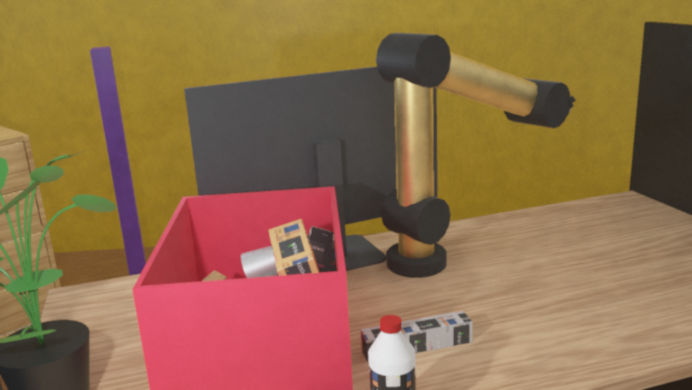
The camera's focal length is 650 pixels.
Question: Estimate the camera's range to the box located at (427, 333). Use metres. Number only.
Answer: 1.112

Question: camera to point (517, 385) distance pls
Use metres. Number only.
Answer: 1.019

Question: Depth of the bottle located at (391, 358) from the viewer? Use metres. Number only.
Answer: 0.888

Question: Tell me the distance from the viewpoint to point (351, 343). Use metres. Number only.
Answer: 1.161

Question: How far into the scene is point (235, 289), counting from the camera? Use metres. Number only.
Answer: 0.923

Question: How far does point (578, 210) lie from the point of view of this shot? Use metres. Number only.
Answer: 1.718

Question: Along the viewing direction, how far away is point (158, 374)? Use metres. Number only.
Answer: 0.960

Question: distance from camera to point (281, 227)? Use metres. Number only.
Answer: 1.085

